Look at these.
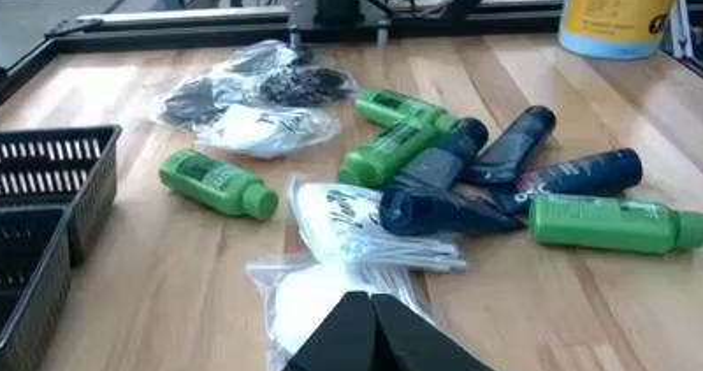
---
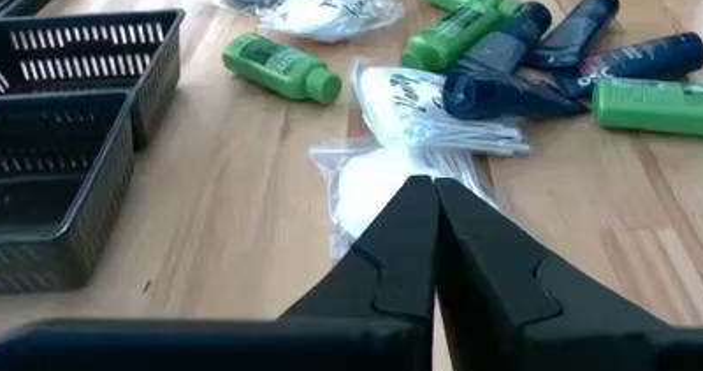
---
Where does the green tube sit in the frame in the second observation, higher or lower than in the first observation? higher
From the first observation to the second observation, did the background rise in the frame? yes
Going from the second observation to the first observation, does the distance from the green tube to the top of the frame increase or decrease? increase
